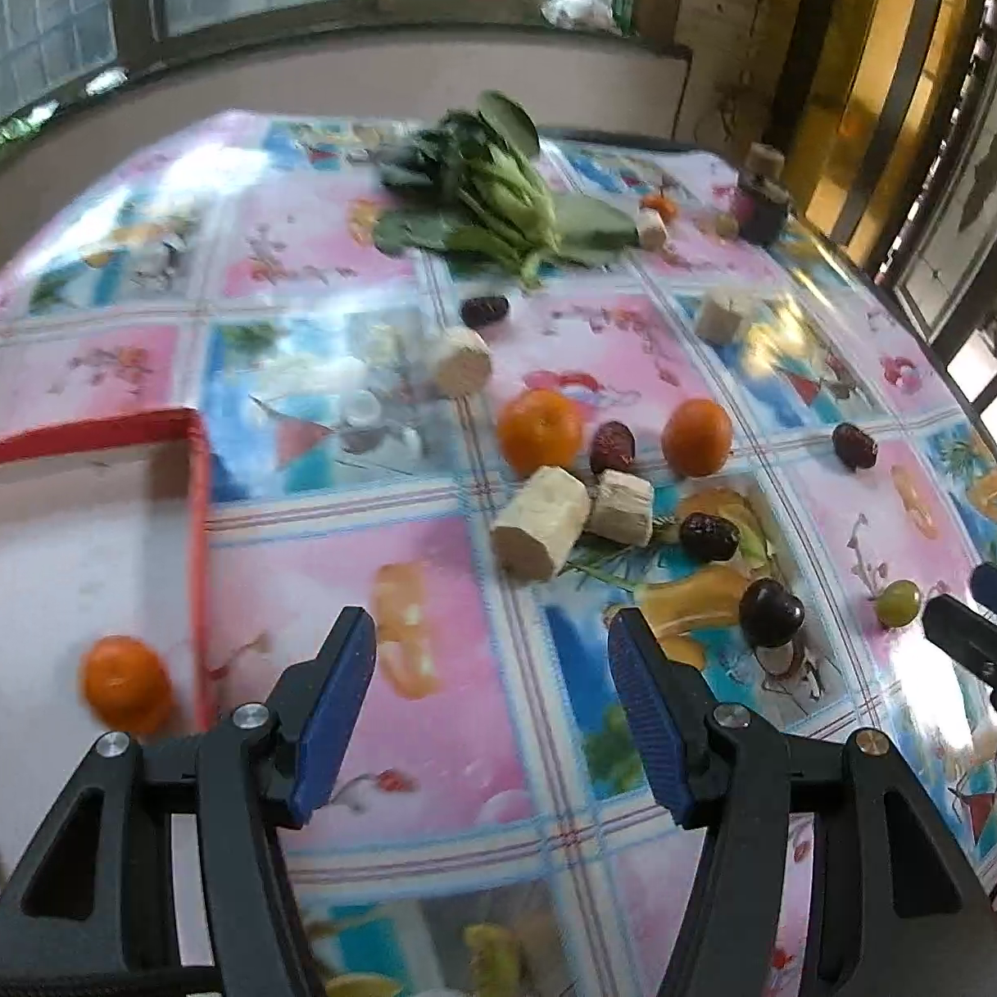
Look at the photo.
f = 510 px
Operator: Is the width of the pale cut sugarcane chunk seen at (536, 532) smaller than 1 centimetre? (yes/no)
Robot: no
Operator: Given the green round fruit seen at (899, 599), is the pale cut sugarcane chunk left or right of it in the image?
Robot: left
